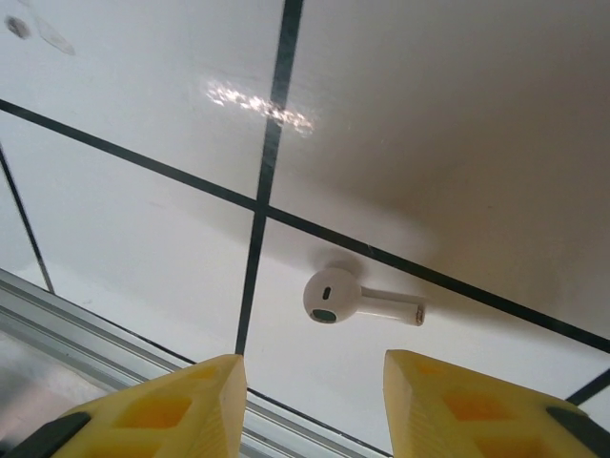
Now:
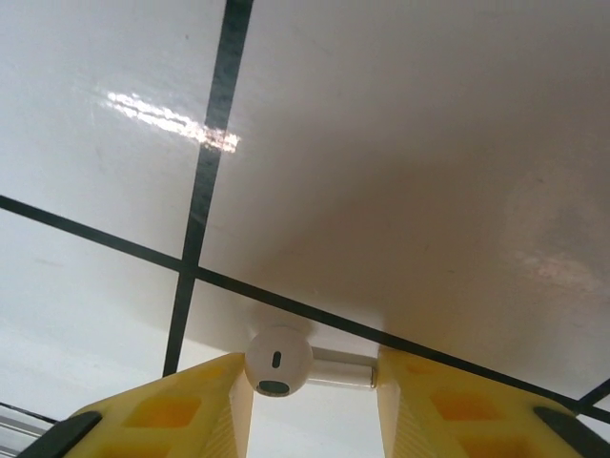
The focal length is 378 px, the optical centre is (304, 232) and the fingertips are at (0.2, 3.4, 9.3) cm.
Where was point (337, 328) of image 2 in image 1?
[388, 265]
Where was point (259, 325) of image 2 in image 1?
[320, 260]
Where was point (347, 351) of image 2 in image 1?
[396, 287]
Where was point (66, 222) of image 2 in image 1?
[169, 169]
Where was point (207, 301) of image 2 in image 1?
[276, 236]
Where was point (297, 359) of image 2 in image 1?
[345, 294]
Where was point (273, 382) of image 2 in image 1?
[323, 311]
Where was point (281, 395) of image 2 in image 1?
[329, 322]
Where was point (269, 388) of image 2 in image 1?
[320, 316]
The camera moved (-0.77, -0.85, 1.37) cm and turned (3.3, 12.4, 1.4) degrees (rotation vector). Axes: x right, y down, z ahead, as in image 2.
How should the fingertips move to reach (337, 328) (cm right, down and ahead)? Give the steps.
In image 1: (388, 265)
Lens distortion: small
Without the rotation = (388, 265) rotated by (-3.3, -12.4, -1.4) degrees = (306, 285)
Shift in y = 285 - 328 = -43 px
Pixels from centre = 285 - 232 = 53 px
Depth = (focal length * move down - pixels from centre * move ahead) / shift = (378 * (-0.85) - 53 * 1.37) / (-43) = (-321.3 - 72.61) / (-43) = -393.91 / (-43) = 9.2 cm
Right of the camera = (x - centre x) * depth / focal length = (337 - 304) * 9.2 / 378 = 0.8 cm
Down from the camera = (y - centre y) * depth / focal length = (328 - 232) * 9.2 / 378 = 2.3 cm
Offset = (right, down, depth) - fingertips = (0.8, 2.3, 9.2) - (0.2, 3.4, 9.3) = (0.6, -1.1, -0.1) cm
Between the fingers? maybe
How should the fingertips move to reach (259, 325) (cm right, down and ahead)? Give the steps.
In image 1: (320, 260)
Lens distortion: small
Without the rotation = (320, 260) rotated by (-3.3, -12.4, -1.4) degrees = (238, 283)
Shift in y = 283 - 325 = -42 px
Pixels from centre = 283 - 232 = 51 px
Depth = (focal length * move down - pixels from centre * move ahead) / shift = (378 * (-0.85) - 51 * 1.37) / (-42) = (-321.3 - 69.87) / (-42) = -391.17 / (-42) = 9.3 cm
Right of the camera = (x - centre x) * depth / focal length = (259 - 304) * 9.3 / 378 = -1.1 cm
Down from the camera = (y - centre y) * depth / focal length = (325 - 232) * 9.3 / 378 = 2.3 cm
Offset = (right, down, depth) - fingertips = (-1.1, 2.3, 9.3) - (0.2, 3.4, 9.3) = (-1.3, -1.1, 0.0) cm
Between the fingers? maybe
